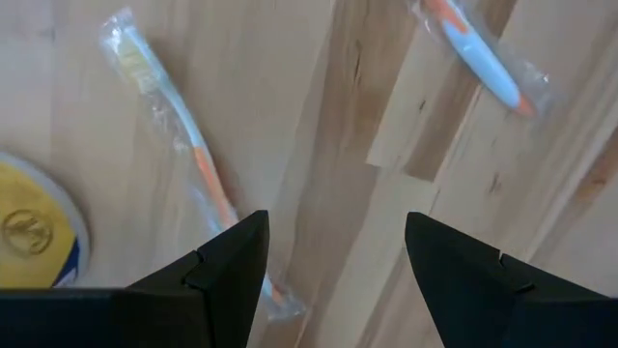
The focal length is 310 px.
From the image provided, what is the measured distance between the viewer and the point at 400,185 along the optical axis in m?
0.190

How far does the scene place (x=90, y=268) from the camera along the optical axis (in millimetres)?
206

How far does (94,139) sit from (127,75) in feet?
0.142

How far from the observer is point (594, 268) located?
0.212 m

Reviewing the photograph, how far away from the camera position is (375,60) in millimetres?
167

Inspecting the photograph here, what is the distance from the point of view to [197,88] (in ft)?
0.558

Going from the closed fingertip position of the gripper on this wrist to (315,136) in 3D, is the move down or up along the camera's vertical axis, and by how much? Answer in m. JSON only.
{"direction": "up", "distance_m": 0.042}

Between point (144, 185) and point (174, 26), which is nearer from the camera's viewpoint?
point (174, 26)

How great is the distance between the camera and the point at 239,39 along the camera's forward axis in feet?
0.533

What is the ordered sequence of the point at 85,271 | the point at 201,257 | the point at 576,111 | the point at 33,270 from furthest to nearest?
the point at 85,271
the point at 576,111
the point at 33,270
the point at 201,257

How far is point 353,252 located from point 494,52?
142 mm

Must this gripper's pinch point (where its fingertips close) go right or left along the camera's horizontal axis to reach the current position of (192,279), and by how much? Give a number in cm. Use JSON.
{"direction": "left", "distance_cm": 3.3}

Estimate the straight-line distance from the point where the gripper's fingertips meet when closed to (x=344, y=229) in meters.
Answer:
0.092

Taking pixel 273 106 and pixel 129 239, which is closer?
pixel 273 106

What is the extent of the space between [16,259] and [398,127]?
0.206m

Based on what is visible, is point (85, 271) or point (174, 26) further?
point (85, 271)

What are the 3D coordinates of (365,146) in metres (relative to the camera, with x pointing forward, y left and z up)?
(0.182, -0.032, 0.017)

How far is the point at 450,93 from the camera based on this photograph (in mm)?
173

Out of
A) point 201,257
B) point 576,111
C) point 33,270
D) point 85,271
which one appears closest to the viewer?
point 201,257

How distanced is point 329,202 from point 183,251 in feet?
0.329

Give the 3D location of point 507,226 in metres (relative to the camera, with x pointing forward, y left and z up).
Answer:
(0.201, -0.127, -0.032)

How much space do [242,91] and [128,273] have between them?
14.4 cm

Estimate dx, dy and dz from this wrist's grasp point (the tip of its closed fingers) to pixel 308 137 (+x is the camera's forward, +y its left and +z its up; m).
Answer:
(0.070, 0.012, 0.041)

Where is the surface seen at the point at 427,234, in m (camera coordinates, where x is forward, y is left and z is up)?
(0.090, -0.033, -0.017)

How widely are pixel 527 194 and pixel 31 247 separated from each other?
281mm

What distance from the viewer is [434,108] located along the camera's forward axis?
0.576 ft

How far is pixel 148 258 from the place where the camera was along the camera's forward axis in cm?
20.4
